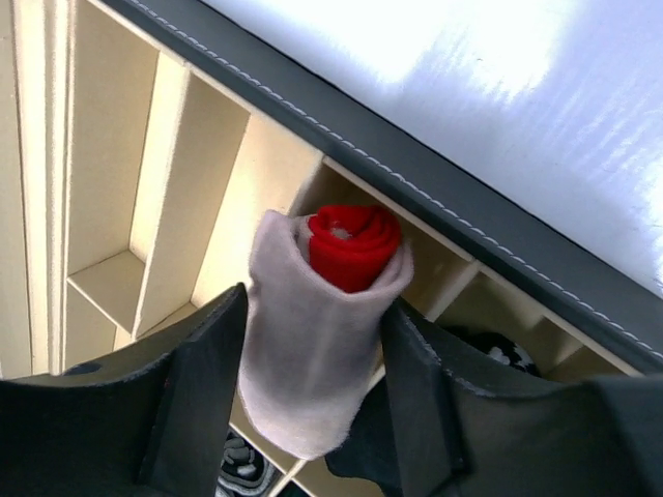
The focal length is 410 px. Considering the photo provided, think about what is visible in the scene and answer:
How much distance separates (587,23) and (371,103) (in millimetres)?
75

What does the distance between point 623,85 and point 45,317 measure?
0.33 meters

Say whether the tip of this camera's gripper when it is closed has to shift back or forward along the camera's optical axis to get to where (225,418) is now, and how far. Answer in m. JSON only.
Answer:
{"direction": "back", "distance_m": 0.029}

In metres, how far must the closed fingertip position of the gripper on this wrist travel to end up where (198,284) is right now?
0.13

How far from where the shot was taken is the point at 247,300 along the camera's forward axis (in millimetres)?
147

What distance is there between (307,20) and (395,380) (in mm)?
140

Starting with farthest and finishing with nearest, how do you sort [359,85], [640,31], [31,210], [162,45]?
[31,210]
[359,85]
[162,45]
[640,31]

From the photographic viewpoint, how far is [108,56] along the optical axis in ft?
0.58

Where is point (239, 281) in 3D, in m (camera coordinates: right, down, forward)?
(-0.052, 0.017, 0.236)

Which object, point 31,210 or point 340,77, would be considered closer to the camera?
point 340,77

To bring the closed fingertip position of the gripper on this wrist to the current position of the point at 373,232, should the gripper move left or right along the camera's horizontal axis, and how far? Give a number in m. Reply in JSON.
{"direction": "right", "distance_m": 0.019}

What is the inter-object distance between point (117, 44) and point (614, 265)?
22.1 centimetres

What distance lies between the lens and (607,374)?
149 millimetres

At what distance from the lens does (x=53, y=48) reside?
16.5 centimetres

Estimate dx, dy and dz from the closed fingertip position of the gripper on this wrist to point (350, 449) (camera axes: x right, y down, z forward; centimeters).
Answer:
(1.5, 6.7, 2.3)

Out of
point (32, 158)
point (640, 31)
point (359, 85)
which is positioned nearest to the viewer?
point (640, 31)

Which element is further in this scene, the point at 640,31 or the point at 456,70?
the point at 456,70

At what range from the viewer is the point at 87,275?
249mm

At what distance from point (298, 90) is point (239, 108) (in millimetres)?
43

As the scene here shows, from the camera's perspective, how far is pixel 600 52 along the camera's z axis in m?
0.12

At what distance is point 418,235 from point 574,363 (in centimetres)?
7.9

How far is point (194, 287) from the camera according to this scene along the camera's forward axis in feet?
0.84

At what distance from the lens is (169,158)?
162 millimetres

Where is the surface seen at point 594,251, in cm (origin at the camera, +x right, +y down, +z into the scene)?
(9.6, 0.0, 14.6)

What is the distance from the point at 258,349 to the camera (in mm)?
138

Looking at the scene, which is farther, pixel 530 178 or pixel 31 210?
pixel 31 210

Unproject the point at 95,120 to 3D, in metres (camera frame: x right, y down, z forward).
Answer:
(-0.112, -0.062, 0.192)
